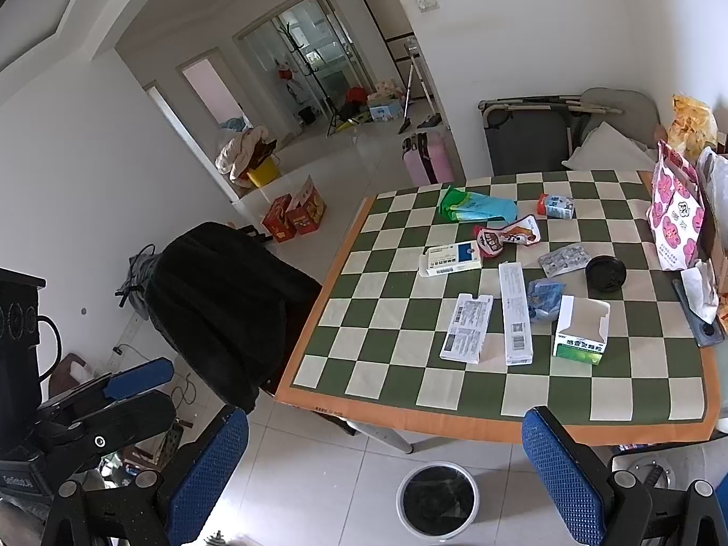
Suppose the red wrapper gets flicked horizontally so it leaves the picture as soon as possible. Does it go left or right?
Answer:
right
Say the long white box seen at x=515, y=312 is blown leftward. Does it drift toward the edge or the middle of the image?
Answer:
the middle
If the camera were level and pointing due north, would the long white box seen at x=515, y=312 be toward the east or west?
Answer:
east
